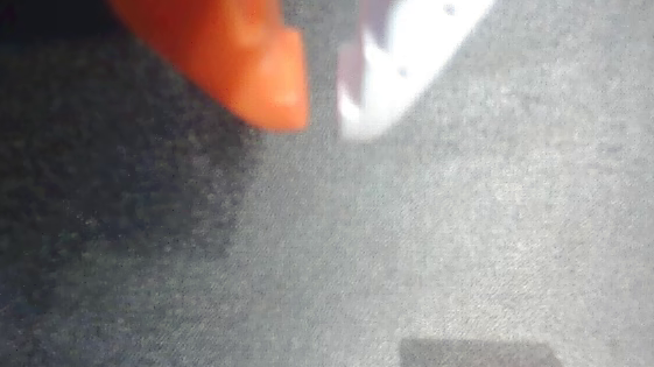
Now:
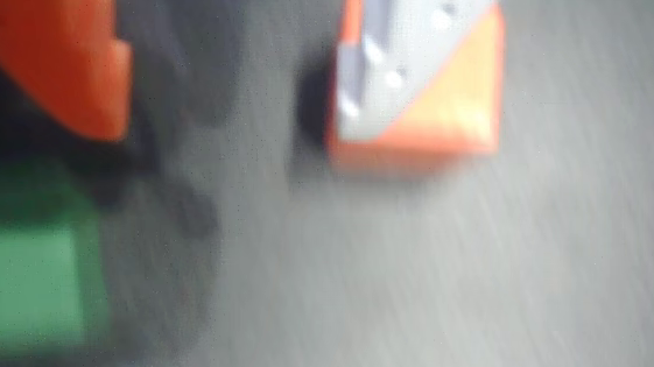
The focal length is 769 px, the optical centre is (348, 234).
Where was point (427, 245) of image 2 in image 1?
out of view
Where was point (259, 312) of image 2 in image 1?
out of view
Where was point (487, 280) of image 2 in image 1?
out of view
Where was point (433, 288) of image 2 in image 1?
out of view
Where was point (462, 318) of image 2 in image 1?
out of view
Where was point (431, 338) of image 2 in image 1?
out of view
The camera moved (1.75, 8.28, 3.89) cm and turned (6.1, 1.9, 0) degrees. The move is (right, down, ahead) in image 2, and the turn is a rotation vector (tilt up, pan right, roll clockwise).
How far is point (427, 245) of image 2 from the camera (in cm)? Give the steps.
Match in image 1: out of view, so can't triangulate
Estimated depth ~ 12.4 cm
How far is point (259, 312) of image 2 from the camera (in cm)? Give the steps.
Match in image 1: out of view, so can't triangulate
Estimated depth ~ 11.8 cm
